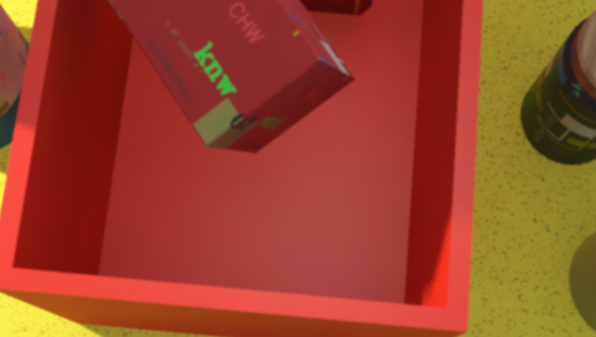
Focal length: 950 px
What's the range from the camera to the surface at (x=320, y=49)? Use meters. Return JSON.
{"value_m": 0.419}
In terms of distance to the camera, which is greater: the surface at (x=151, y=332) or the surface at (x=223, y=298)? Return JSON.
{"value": "surface at (x=151, y=332)"}
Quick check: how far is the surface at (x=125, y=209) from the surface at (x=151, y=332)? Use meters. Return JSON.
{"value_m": 0.076}
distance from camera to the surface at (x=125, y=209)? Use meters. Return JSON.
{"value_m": 0.573}
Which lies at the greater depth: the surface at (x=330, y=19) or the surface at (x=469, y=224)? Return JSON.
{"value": "surface at (x=330, y=19)"}
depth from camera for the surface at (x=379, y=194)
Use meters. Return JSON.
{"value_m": 0.576}
